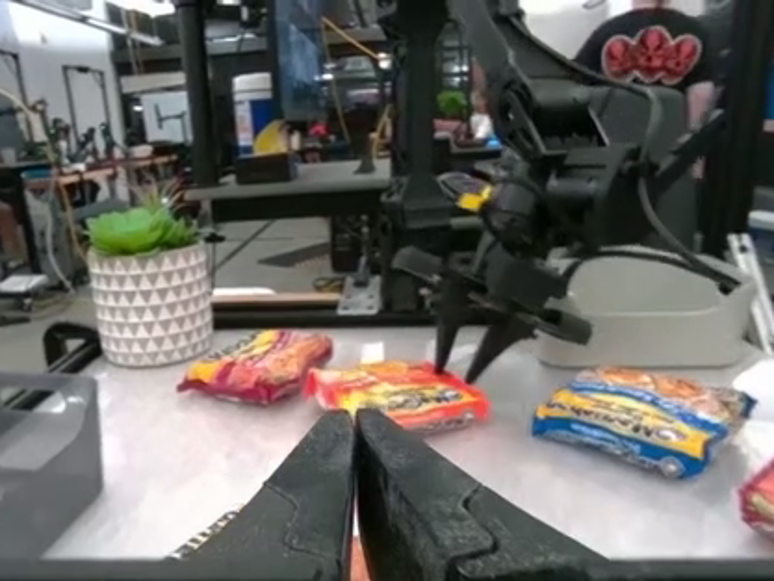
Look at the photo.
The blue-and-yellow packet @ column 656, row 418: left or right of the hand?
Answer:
Right, I think.
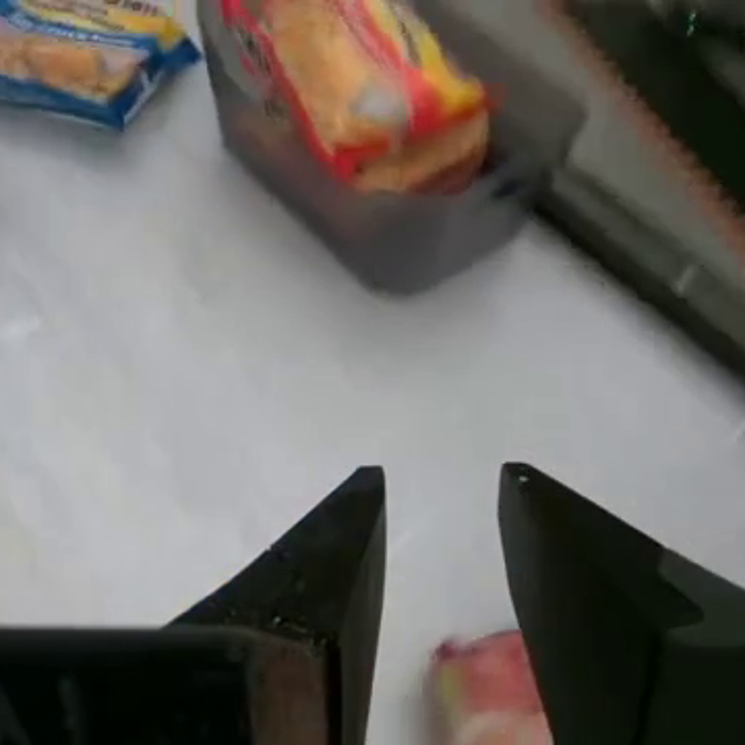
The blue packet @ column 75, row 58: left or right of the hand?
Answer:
Left, I think.
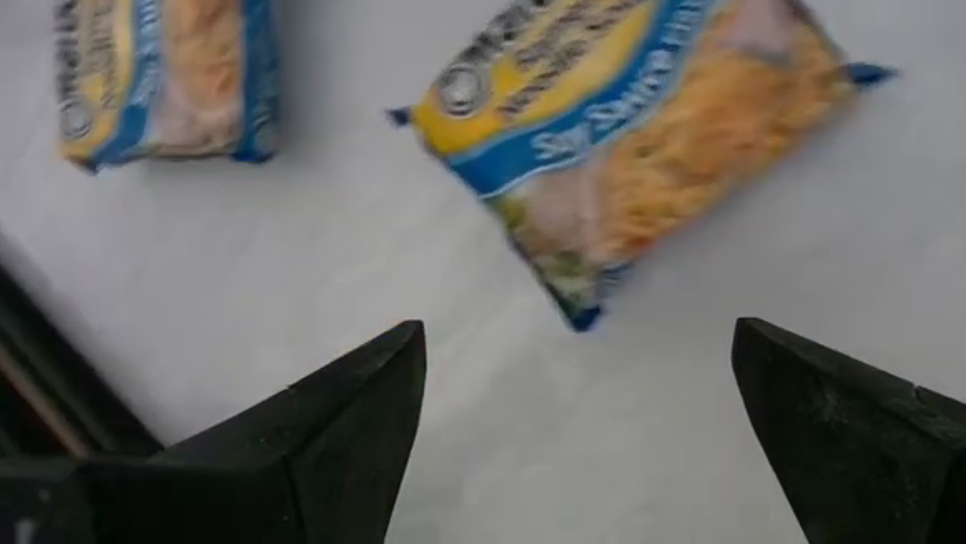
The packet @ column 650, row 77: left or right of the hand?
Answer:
Right, I think.
